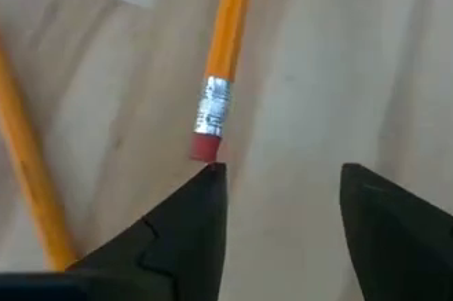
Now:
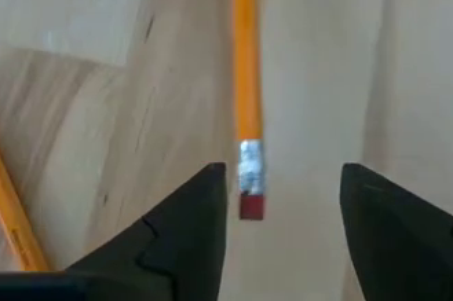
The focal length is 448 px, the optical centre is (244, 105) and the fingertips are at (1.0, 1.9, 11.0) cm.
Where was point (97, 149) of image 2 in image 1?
[115, 87]
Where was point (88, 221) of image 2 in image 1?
[101, 162]
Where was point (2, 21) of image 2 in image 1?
out of view
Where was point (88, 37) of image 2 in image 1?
out of view
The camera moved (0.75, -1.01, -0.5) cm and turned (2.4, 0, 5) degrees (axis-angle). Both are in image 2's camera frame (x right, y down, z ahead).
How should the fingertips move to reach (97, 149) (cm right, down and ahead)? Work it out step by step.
In image 1: (115, 87)
Lens distortion: small
Corrected for the turn = (115, 87) rotated by (-2.4, 0, -5) degrees = (115, 117)
Parallax in y = 117 - 149 = -32 px
Pixels from centre = 117 - 105 = 12 px
Depth = (focal length * move down - pixels from centre * move ahead) / parallax = (448 * (-1.01) - 12 * (-0.5)) / (-32) = (-452.48 - (-6)) / (-32) = -446.48 / (-32) = 14.0 cm
Right of the camera = (x - centre x) * depth / focal length = (97 - 244) * 14.0 / 448 = -4.6 cm
Down from the camera = (y - centre y) * depth / focal length = (149 - 105) * 14.0 / 448 = 1.4 cm
Offset = (right, down, depth) - fingertips = (-4.6, 1.4, 14.0) - (1.0, 1.9, 11.0) = (-5.6, -0.5, 3.0) cm
Between the fingers? no
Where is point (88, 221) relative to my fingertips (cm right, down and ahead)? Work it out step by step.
In image 1: (101, 162)
Lens distortion: small
Corrected for the turn = (101, 162) rotated by (-2.4, 0, -5) degrees = (106, 194)
Parallax in y = 194 - 221 = -27 px
Pixels from centre = 194 - 105 = 89 px
Depth = (focal length * move down - pixels from centre * move ahead) / parallax = (448 * (-1.01) - 89 * (-0.5)) / (-27) = (-452.48 - (-44.5)) / (-27) = -407.98 / (-27) = 15.1 cm
Right of the camera = (x - centre x) * depth / focal length = (88 - 244) * 15.1 / 448 = -5.3 cm
Down from the camera = (y - centre y) * depth / focal length = (221 - 105) * 15.1 / 448 = 3.9 cm
Offset = (right, down, depth) - fingertips = (-5.3, 3.9, 15.1) - (1.0, 1.9, 11.0) = (-6.3, 2.0, 4.1) cm
Between the fingers? no
